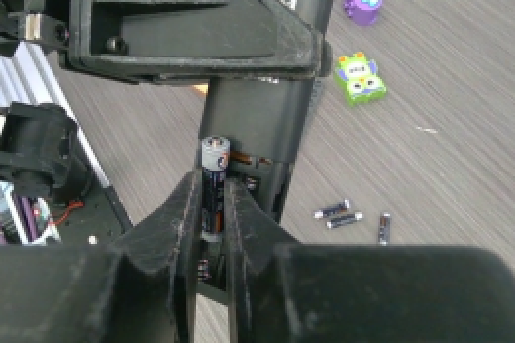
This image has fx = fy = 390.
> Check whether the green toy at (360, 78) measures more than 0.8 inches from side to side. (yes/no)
Yes
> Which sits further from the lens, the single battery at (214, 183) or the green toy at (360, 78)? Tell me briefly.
Farther: the green toy
